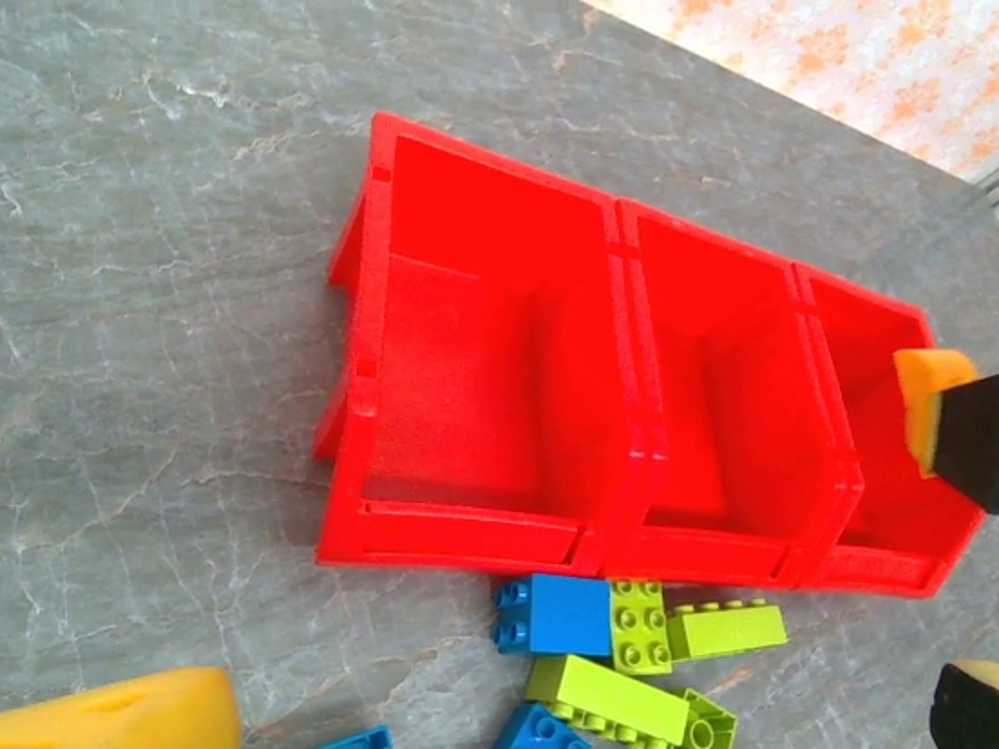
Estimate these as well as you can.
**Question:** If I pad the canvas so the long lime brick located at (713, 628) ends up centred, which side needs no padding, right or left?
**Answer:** Left.

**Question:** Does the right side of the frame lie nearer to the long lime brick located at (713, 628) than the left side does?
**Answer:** Yes.

